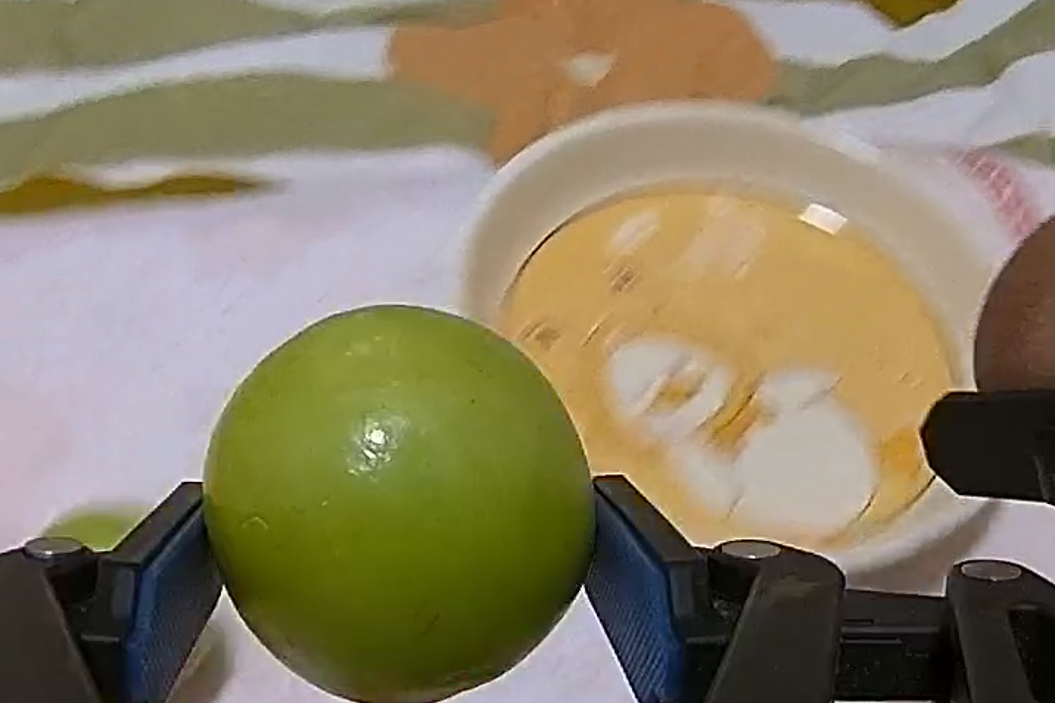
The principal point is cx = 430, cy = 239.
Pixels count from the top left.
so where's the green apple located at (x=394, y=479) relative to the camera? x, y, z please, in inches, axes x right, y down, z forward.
(-0.1, 1.0, 4.7)

